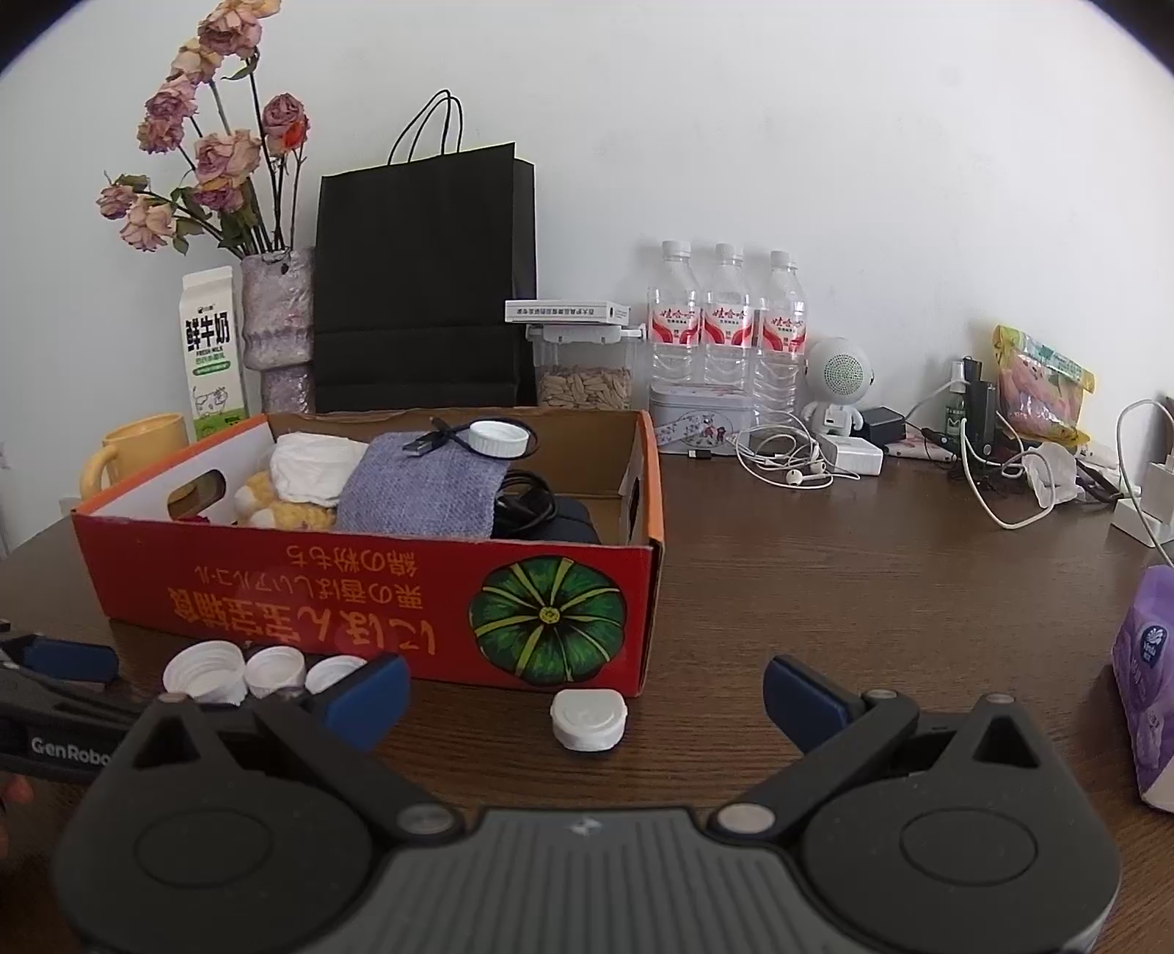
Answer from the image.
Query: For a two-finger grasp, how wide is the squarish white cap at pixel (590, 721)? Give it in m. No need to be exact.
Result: 0.03 metres
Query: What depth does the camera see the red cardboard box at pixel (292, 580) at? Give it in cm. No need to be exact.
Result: 20 centimetres
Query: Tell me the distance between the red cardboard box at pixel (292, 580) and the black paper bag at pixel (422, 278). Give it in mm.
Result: 433 millimetres
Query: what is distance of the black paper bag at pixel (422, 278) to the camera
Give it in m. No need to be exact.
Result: 0.52 metres
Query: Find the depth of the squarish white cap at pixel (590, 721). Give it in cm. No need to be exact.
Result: 19 centimetres
